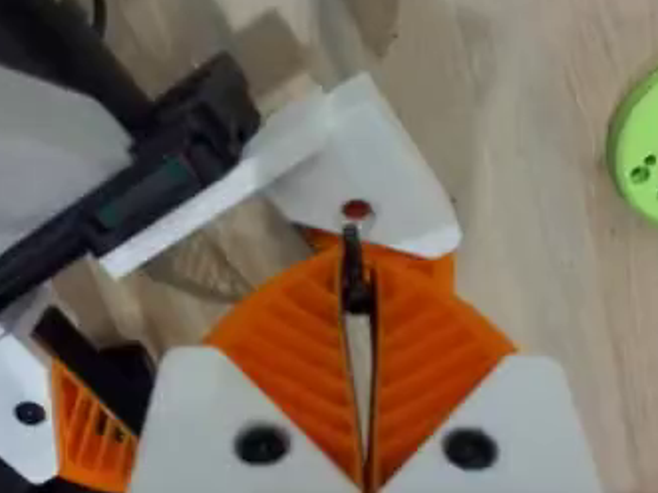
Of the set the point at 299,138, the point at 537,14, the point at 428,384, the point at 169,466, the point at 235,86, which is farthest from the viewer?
the point at 537,14

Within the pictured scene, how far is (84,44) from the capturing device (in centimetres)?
20.2

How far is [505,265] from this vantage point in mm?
417

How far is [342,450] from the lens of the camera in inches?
5.66

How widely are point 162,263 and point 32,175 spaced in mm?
260

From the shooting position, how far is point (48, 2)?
0.198 m

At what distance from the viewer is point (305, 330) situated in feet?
0.558

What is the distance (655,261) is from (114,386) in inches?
12.11

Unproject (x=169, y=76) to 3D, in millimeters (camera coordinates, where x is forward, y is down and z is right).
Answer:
(376, -87, -81)

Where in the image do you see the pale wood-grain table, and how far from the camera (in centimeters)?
(597, 368), 44.6 centimeters

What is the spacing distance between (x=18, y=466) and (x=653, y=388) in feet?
1.207

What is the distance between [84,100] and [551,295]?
1.032ft

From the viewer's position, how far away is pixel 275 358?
0.539 ft

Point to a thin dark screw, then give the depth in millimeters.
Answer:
(352, 255), 185 millimeters

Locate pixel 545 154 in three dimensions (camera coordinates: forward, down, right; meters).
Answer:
(0.387, -0.050, 0.116)

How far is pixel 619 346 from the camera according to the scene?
43.8 cm

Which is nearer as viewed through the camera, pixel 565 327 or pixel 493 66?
pixel 493 66

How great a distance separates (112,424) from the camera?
259 mm

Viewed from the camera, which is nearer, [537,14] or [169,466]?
[169,466]
